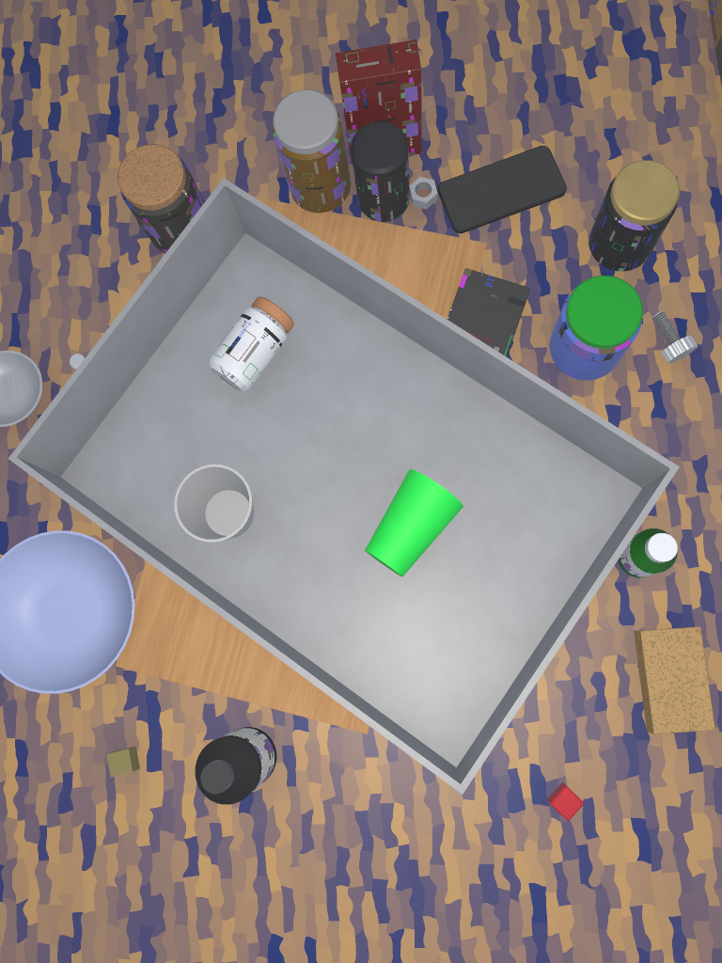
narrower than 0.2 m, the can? yes
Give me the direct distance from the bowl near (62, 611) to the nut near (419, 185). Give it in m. approximately 0.686 m
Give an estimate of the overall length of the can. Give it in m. approximately 0.126 m
